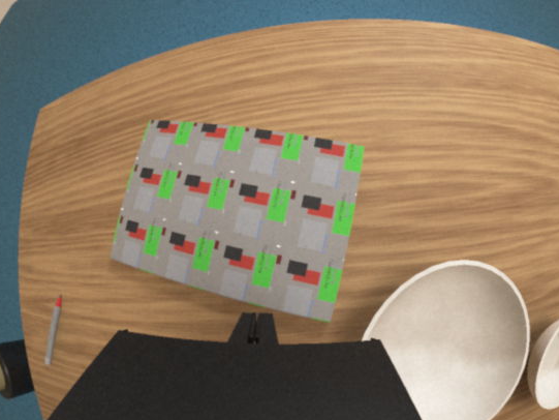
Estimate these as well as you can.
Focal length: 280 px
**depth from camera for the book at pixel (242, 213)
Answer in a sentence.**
Seen from the camera, the book at pixel (242, 213) lies at a depth of 21.4 centimeters.

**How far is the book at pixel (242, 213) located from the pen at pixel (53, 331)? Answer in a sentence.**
The actual distance between the book at pixel (242, 213) and the pen at pixel (53, 331) is close to 26.4 centimeters.

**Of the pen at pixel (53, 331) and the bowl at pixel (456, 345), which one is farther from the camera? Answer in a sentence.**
Of the bowl at pixel (456, 345) and the pen at pixel (53, 331), the one with the larger depth is the pen.

